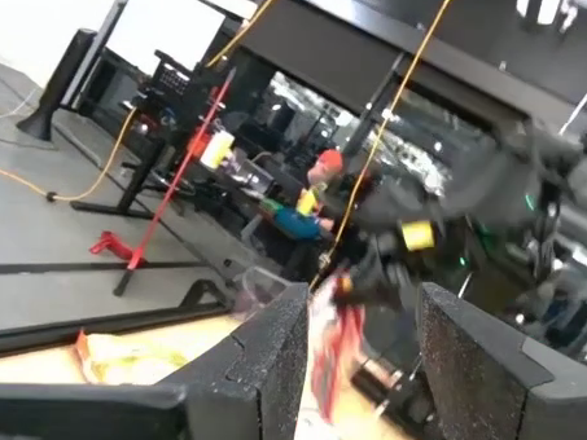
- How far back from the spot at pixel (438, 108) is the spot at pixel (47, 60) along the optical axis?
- 0.65 meters.
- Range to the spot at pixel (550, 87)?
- 2.63 meters.
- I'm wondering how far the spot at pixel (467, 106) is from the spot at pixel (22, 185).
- 2.88 meters.
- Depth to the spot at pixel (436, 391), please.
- 0.09 meters.
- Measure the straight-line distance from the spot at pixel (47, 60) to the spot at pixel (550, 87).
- 4.03 meters.
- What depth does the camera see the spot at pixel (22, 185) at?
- 2.55 meters.
